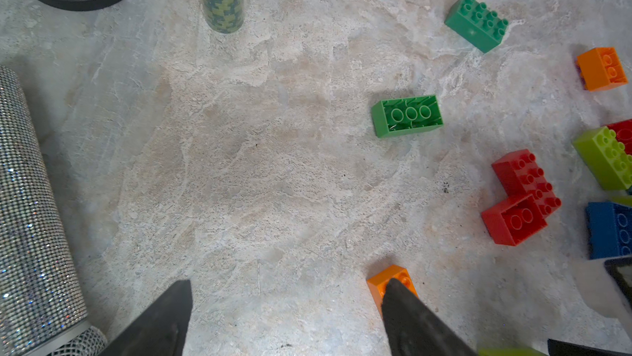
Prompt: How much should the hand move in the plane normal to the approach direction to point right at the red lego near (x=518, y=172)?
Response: right by 23.7 centimetres, then down by 4.2 centimetres

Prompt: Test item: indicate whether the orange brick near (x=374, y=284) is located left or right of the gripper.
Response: right

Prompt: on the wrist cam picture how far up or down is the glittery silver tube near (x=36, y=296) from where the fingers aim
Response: down by 4.9 centimetres

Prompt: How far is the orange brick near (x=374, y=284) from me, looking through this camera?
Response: roughly 20.3 centimetres

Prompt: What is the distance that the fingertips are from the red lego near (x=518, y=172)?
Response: roughly 28.2 centimetres

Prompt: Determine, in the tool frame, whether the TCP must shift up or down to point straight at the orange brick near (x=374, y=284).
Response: down

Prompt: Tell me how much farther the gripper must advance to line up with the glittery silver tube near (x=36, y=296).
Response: roughly 2.9 centimetres

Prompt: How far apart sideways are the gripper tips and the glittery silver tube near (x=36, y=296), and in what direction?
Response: left by 14.9 centimetres

